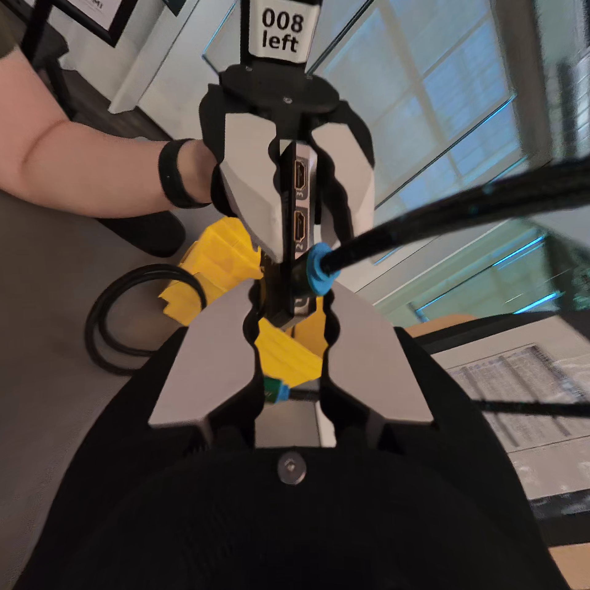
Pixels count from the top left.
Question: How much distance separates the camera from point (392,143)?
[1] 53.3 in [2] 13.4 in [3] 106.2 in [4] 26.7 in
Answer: 3

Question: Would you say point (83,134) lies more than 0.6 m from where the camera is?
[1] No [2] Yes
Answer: 1

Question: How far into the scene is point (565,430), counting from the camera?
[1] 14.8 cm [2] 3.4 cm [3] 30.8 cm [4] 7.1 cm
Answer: 3

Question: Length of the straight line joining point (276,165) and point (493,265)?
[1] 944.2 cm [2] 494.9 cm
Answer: 2

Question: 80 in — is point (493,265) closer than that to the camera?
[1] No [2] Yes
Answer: 1

